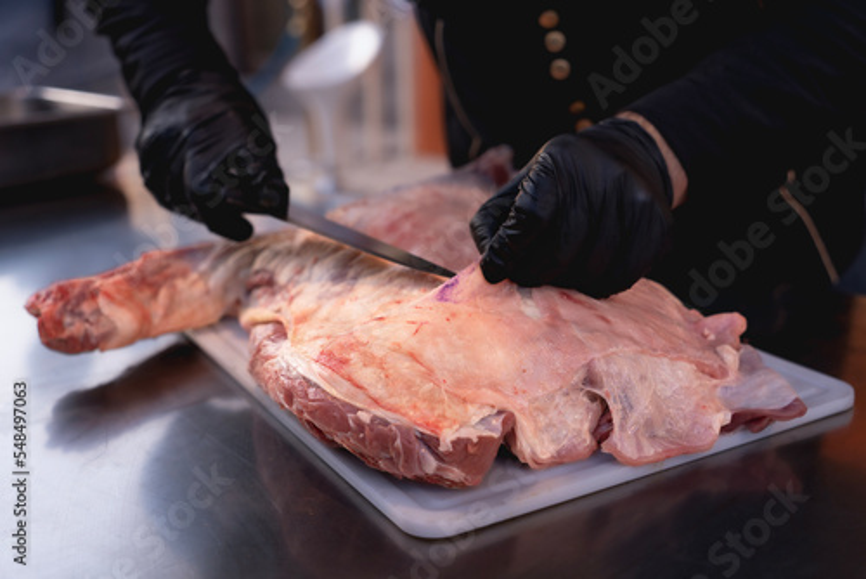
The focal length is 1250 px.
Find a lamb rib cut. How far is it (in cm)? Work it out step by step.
Pixel: (442, 351)
Edges: (33, 295), (802, 406)
Size in pixels = sqrt((802 - 33)**2 + (406 - 295)**2) = 777 px
True size ~ 49.2 cm
Depth = focal length * true size / size in pixels = 1250 * 49.2 / 777 = 79.2 cm
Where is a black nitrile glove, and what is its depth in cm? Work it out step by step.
Pixel: (581, 214)
Edges: (482, 266), (665, 167)
Size in pixels = sqrt((665 - 482)**2 + (266 - 167)**2) = 208 px
True size ~ 13.2 cm
Depth = focal length * true size / size in pixels = 1250 * 13.2 / 208 = 79.3 cm
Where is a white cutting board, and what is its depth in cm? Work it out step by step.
Pixel: (506, 472)
Edges: (194, 337), (844, 409)
Size in pixels = sqrt((844 - 194)**2 + (409 - 337)**2) = 654 px
True size ~ 38.9 cm
Depth = focal length * true size / size in pixels = 1250 * 38.9 / 654 = 74.4 cm
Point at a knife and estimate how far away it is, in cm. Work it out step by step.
Pixel: (361, 241)
Edges: (290, 212), (452, 276)
Size in pixels = sqrt((452 - 290)**2 + (276 - 212)**2) = 174 px
True size ~ 13.2 cm
Depth = focal length * true size / size in pixels = 1250 * 13.2 / 174 = 94.8 cm
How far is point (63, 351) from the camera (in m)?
0.94
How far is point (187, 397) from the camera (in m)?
0.88
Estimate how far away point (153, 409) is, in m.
0.87
